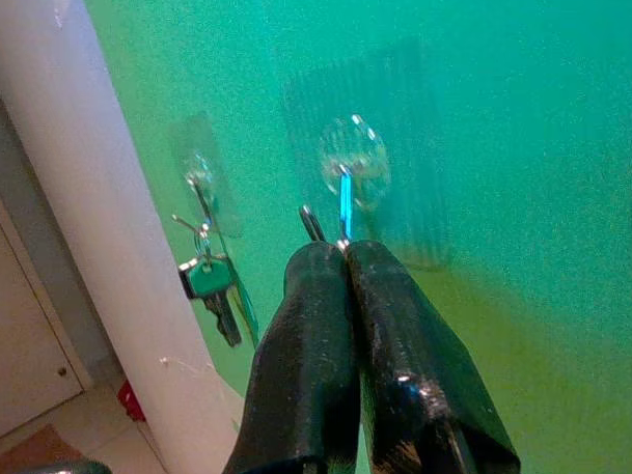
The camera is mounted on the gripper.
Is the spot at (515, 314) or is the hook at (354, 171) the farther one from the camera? the hook at (354, 171)
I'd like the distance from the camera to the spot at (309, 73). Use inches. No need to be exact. Around 5 inches.
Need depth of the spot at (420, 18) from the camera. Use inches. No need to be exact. I'd say 3 inches.
